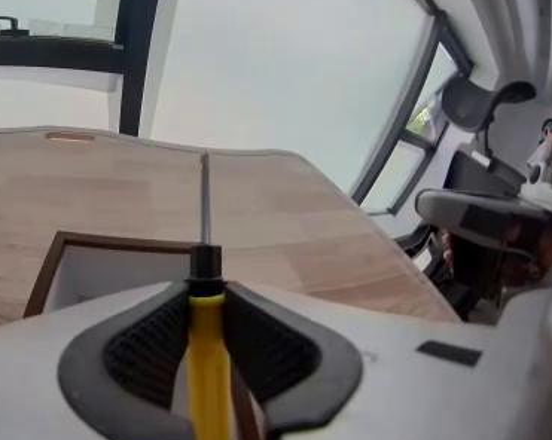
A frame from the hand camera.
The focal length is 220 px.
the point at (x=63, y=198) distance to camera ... 23 centimetres.
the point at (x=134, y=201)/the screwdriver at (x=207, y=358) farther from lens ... The point at (x=134, y=201).
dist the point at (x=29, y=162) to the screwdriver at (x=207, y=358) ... 44 centimetres.
